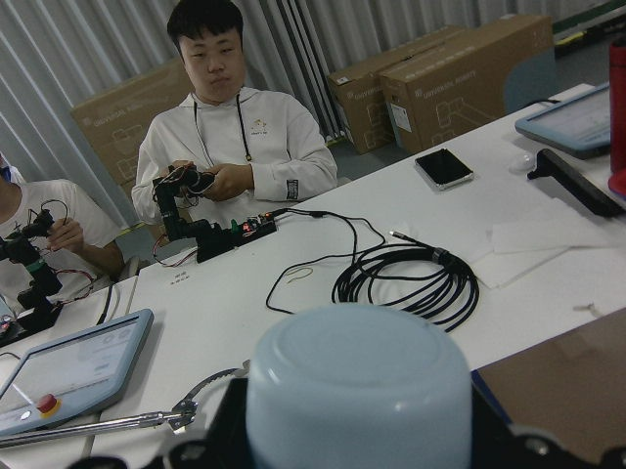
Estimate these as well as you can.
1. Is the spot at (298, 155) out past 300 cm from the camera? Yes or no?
No.
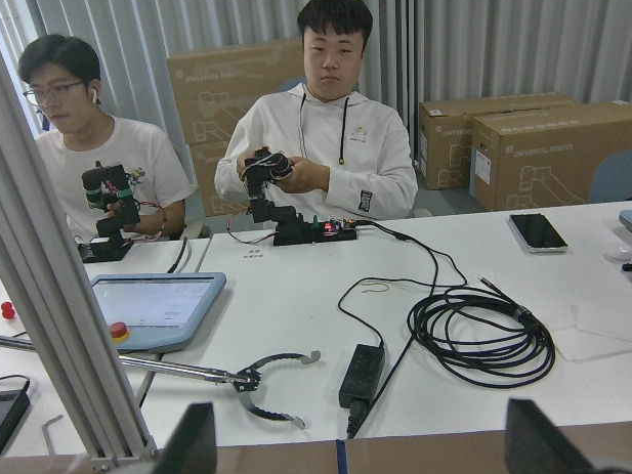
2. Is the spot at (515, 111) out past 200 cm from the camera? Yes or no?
Yes.
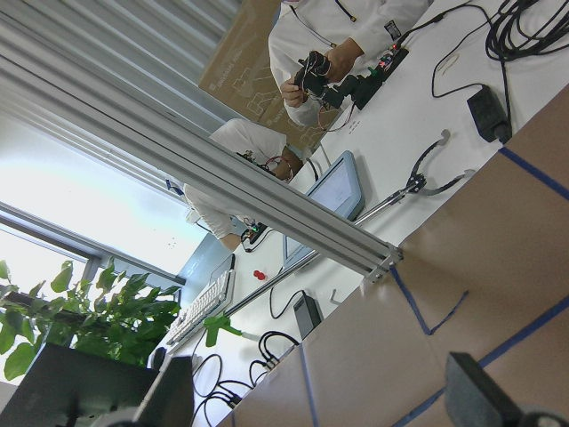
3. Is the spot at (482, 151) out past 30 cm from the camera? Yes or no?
Yes.
